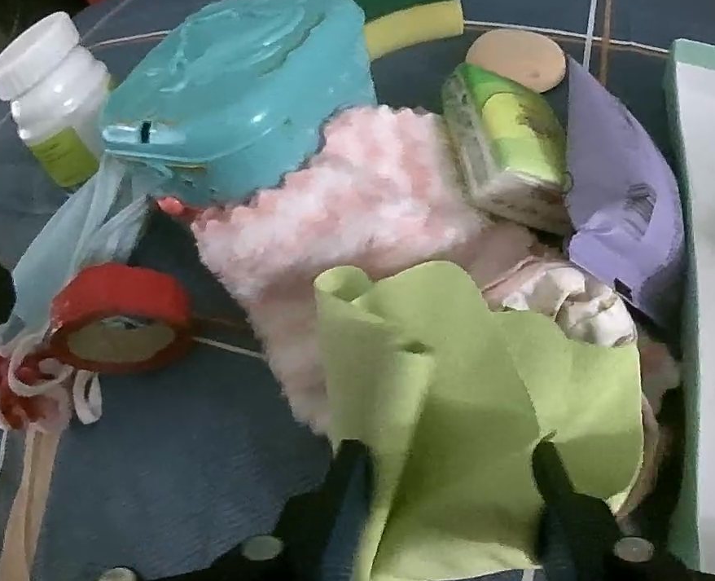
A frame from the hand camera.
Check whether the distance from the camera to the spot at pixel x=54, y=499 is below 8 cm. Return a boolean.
false
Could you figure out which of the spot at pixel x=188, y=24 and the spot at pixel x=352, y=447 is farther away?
the spot at pixel x=188, y=24
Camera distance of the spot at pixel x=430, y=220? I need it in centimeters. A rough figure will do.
~15 cm
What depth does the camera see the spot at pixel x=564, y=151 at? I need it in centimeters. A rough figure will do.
~17 cm
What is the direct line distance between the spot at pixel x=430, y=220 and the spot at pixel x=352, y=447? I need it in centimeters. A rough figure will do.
~7 cm
